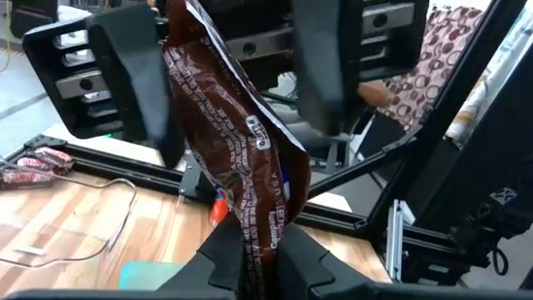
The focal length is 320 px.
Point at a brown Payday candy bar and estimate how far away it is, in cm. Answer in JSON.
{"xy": [249, 155], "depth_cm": 8.3}
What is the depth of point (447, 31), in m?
2.76
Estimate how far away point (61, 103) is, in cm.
15.6
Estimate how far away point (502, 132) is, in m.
1.72
